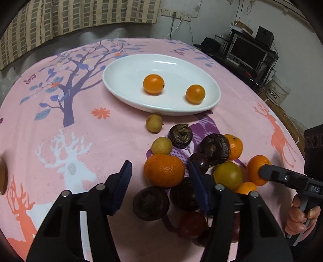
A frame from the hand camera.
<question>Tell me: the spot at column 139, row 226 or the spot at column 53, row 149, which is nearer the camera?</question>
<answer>the spot at column 139, row 226</answer>
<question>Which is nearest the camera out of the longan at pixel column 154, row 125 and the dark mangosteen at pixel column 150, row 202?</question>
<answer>the dark mangosteen</answer>
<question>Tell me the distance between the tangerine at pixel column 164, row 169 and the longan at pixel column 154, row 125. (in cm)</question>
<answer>7.2 centimetres</answer>
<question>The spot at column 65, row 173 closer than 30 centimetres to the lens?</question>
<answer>yes</answer>
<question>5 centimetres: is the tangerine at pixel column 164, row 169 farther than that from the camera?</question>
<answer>yes</answer>
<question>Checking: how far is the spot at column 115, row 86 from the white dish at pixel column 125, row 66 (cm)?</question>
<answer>9.1 centimetres</answer>
